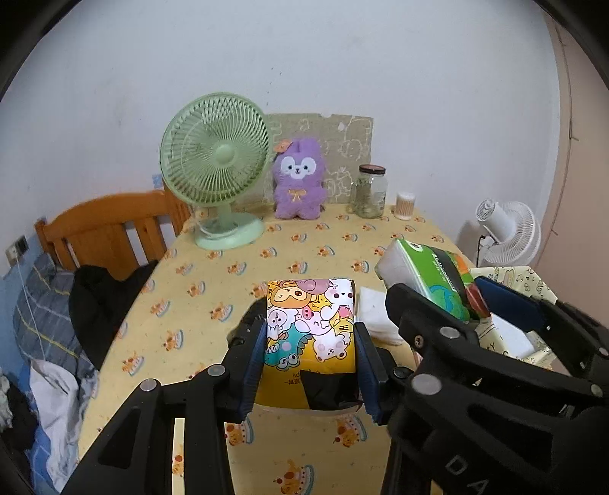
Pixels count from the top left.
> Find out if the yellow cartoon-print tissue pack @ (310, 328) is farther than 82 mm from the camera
yes
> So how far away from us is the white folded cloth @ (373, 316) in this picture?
Close to 286 mm.
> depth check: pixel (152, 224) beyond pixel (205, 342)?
yes
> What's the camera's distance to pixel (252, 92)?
I'd say 495 mm.
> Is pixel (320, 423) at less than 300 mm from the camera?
yes
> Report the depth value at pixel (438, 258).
About 111 mm from the camera.
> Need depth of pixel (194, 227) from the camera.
Estimated at 582 mm.
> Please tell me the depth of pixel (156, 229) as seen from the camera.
665 mm.
